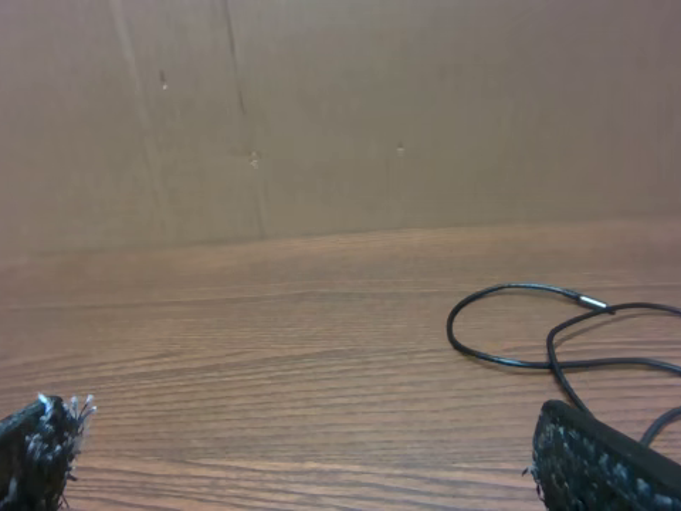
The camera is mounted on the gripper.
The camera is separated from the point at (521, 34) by 528 mm.
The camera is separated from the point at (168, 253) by 640 mm.
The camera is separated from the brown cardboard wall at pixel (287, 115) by 582 mm.
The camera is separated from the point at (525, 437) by 310 mm.
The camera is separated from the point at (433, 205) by 620 mm.
